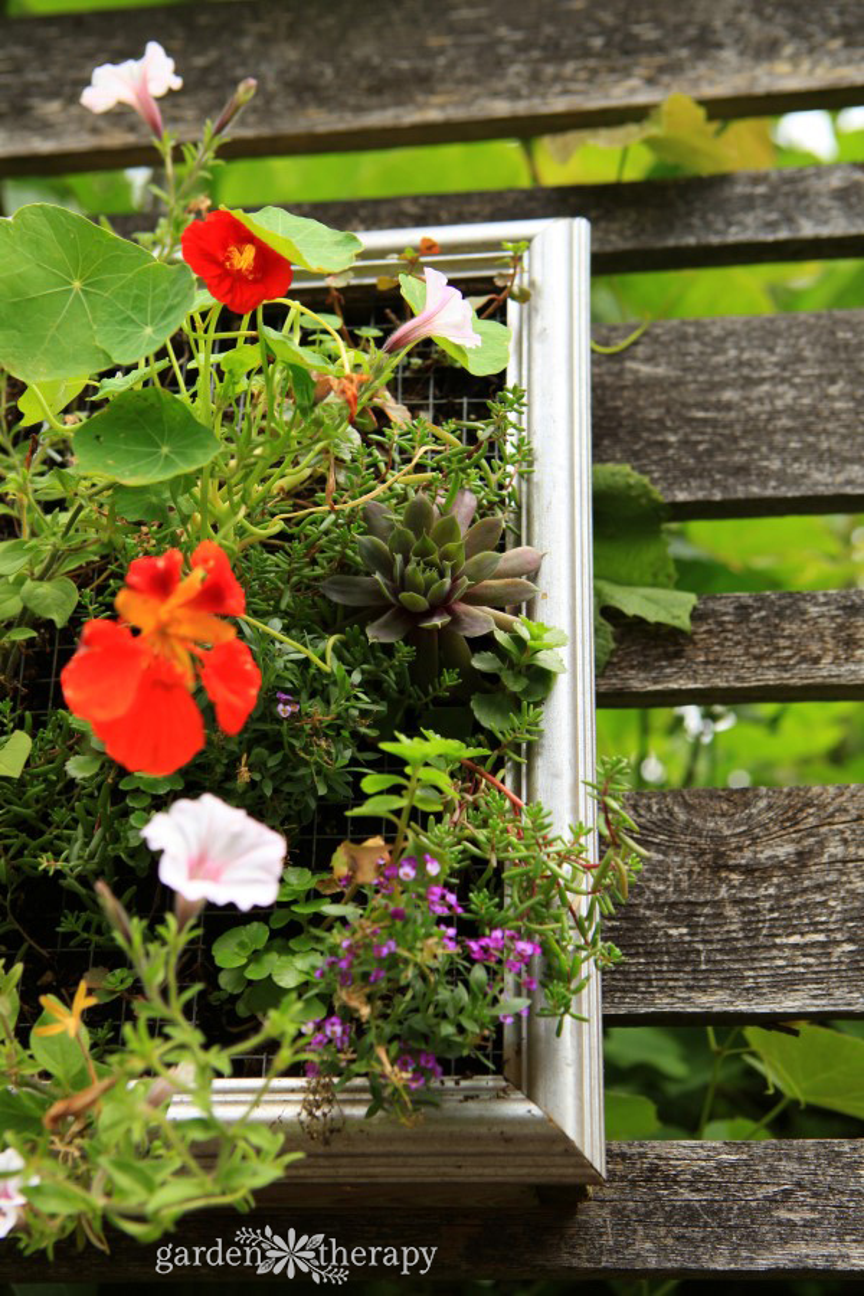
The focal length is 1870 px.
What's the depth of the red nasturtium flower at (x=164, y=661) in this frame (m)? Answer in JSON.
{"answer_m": 0.609}

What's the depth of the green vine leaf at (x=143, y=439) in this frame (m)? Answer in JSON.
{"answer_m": 0.680}

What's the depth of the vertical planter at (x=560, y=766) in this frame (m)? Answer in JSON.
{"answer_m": 0.705}

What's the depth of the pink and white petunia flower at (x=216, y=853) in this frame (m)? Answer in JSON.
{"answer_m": 0.594}

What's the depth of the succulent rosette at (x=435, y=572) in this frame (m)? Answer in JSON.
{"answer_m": 0.700}

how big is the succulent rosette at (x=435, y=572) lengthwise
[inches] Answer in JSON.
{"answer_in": 3.2}

